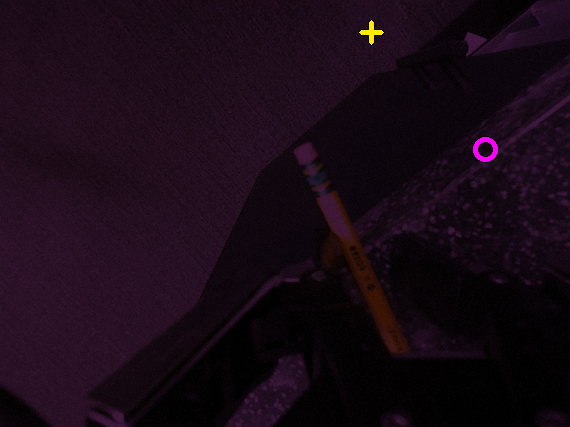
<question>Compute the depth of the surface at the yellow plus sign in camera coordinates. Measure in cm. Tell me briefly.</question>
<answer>Looks like 93.0 cm.</answer>
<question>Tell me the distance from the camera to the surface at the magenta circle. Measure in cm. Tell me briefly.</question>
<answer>Somewhere near 15.7 cm.</answer>
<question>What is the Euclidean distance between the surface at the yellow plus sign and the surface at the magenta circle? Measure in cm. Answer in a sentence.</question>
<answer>I'd say 86.2 cm.</answer>
